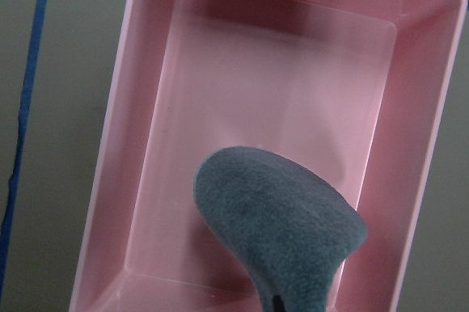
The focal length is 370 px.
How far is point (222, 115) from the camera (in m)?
0.370
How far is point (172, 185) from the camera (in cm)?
36.8
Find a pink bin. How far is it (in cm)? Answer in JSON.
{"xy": [310, 55], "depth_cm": 37.5}
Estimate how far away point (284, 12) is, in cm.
37.0
